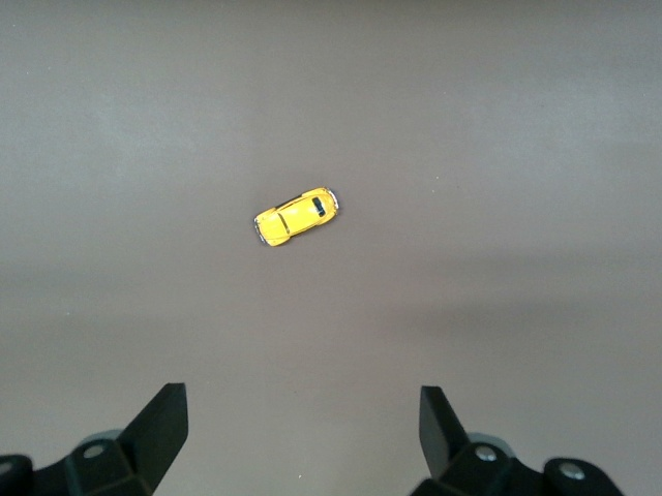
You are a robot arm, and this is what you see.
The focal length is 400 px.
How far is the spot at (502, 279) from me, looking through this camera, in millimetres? About 560 mm.
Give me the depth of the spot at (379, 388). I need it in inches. Around 23.1 in.
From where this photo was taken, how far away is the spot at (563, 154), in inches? Close to 21.0 in.
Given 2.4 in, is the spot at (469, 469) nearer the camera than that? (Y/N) N
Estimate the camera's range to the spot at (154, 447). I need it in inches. About 4.8 in from the camera.
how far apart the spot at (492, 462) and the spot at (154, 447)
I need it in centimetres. 9.8 cm or so.
